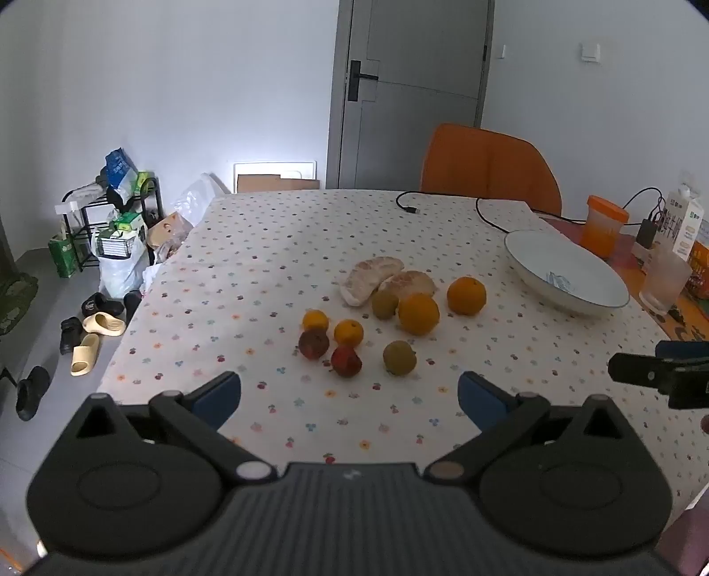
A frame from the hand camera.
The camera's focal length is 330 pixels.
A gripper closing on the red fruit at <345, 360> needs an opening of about two centimetres.
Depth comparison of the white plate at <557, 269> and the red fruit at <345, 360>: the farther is the white plate.
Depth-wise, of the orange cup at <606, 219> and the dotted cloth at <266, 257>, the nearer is the dotted cloth.
